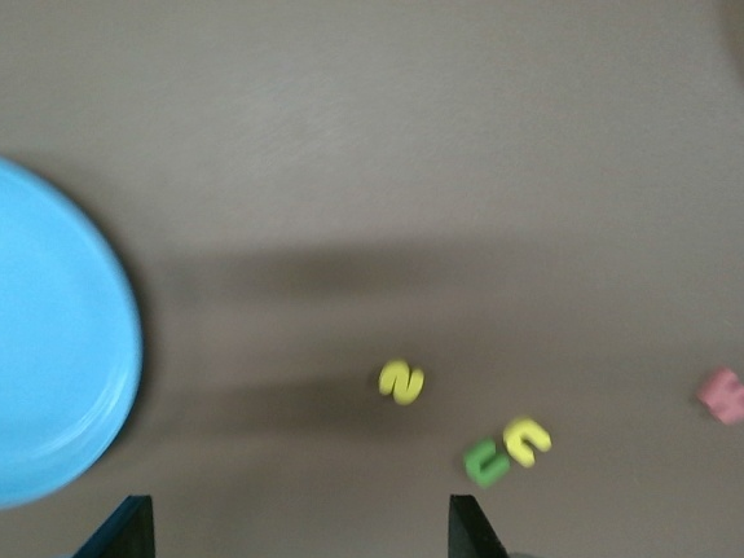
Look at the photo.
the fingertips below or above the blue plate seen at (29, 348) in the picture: Below.
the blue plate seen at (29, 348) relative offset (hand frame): 6.5in to the left, 1.3in up, 4.8in forward.
